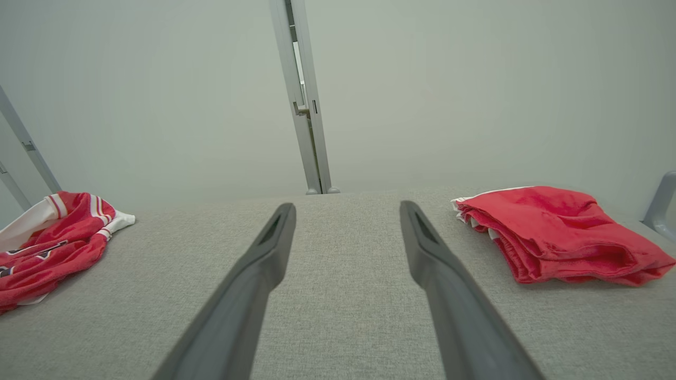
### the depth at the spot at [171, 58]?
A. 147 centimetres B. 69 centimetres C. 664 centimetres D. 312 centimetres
B

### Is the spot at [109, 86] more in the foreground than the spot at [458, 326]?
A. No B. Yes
A

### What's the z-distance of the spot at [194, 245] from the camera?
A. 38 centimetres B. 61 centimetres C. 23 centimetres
A

